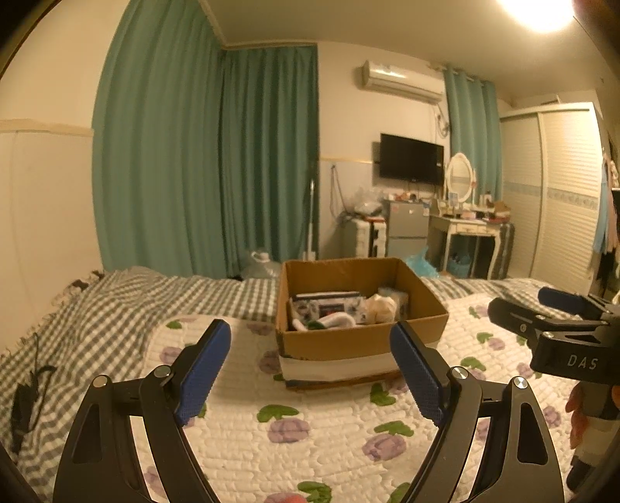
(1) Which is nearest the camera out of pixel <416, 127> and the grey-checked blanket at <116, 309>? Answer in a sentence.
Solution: Weighing pixel <416, 127> against the grey-checked blanket at <116, 309> for camera distance, the nearer is the grey-checked blanket at <116, 309>.
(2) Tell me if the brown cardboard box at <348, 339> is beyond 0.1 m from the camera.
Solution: Yes
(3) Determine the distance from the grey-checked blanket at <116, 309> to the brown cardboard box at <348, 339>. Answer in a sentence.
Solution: The 3D distance between the grey-checked blanket at <116, 309> and the brown cardboard box at <348, 339> comes to 0.326 m.
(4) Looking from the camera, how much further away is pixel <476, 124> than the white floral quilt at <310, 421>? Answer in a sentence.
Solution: The difference in camera distance, pixel <476, 124> minus the white floral quilt at <310, 421>, is 1.425 m.
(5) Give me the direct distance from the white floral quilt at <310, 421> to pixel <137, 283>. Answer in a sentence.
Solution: distance from the white floral quilt at <310, 421> to pixel <137, 283> is roughly 0.483 m
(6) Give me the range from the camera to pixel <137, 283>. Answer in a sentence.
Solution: The range from the camera to pixel <137, 283> is 0.456 m.
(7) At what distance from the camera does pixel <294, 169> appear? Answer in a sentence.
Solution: Pixel <294, 169> lies at roughly 1.770 m from the camera.
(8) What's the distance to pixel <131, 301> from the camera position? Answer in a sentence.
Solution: Along the camera's viewing axis, pixel <131, 301> is 0.329 m out.
